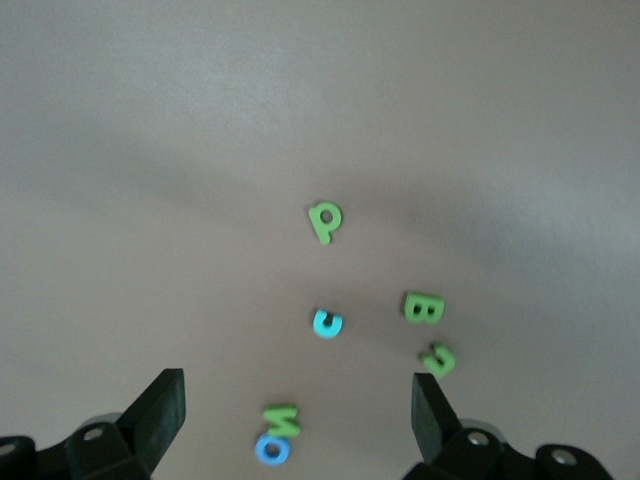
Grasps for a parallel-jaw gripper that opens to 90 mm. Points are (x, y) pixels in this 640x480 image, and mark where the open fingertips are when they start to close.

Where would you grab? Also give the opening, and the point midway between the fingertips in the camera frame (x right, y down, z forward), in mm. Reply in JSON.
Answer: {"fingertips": [[318, 339], [335, 301]], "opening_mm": 41, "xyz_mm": [4, 70, 353]}

